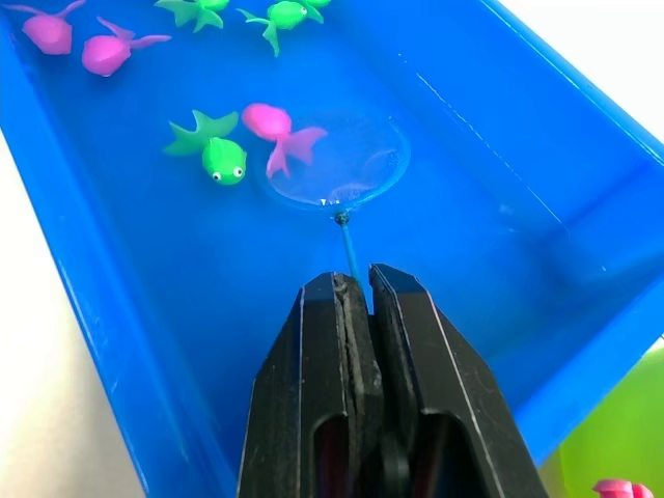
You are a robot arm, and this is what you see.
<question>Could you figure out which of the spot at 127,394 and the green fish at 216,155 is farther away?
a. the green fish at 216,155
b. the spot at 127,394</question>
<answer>a</answer>
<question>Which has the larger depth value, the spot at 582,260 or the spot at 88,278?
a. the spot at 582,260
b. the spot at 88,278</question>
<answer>a</answer>
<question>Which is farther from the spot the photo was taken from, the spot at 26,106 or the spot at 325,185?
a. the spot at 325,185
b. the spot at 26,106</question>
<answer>a</answer>
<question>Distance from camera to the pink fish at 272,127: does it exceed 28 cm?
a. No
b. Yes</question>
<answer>a</answer>
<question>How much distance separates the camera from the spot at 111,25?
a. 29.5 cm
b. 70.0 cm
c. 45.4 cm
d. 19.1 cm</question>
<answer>d</answer>
